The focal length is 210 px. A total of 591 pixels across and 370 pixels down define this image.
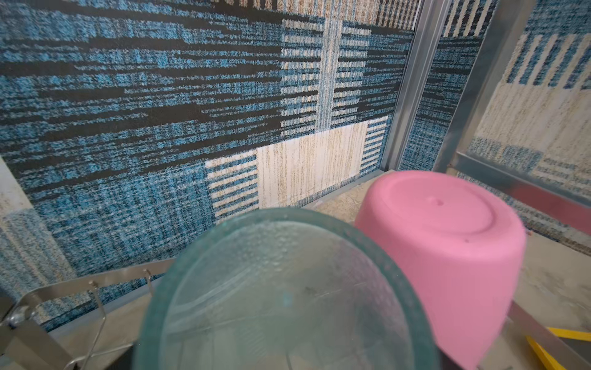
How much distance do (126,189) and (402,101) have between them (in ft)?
1.619

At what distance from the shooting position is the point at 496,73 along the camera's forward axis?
13.4 cm

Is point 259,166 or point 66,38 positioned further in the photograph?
point 259,166

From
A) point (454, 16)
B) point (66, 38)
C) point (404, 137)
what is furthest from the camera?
point (404, 137)

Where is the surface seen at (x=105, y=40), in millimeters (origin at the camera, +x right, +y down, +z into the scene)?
(-138, -101, 160)

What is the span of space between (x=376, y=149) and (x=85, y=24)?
1.565 ft

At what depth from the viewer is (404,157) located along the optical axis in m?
0.488

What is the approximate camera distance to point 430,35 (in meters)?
0.377

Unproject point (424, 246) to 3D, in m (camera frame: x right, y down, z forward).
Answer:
(0.053, 0.024, 0.078)

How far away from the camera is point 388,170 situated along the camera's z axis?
1.639 ft

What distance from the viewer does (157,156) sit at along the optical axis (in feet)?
0.696

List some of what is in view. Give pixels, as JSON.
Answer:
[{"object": "teal cup", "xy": [288, 298]}]

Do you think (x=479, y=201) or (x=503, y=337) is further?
(x=503, y=337)

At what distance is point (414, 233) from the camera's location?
0.081 m

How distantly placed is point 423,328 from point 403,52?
18.17 inches

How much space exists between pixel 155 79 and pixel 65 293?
0.166 meters

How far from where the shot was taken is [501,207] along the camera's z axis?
0.284ft

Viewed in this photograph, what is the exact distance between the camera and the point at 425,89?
42.0 centimetres
